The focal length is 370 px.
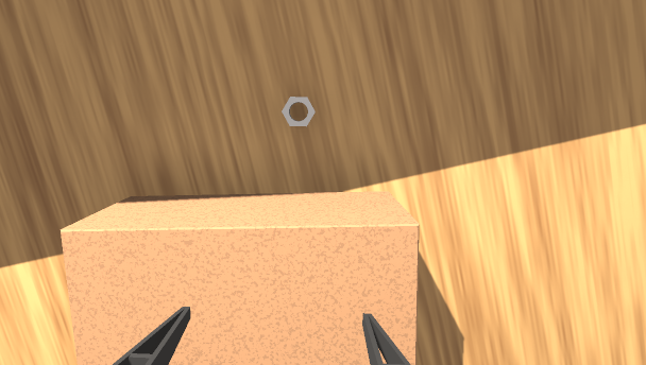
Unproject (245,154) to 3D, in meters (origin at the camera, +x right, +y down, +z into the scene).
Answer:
(-0.055, -0.020, 0.254)

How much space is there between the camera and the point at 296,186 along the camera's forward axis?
0.260 m

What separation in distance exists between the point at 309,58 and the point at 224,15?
6.3 cm

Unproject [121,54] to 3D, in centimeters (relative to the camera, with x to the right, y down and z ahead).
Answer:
(-13.7, -8.7, 23.8)

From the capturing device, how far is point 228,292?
19.2 cm

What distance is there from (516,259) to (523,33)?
0.155 m

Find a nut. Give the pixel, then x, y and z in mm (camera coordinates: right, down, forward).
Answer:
(290,104), at (-22, -51, 239)

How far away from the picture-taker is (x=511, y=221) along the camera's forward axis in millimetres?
270

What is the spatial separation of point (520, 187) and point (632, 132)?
8.1 centimetres

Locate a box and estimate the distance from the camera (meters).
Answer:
[247, 291], 0.192 meters

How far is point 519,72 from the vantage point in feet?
0.821

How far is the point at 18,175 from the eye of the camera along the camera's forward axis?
252mm

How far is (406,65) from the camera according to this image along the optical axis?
0.809ft

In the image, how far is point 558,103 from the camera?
0.255 meters

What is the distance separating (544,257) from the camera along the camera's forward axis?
0.906 feet
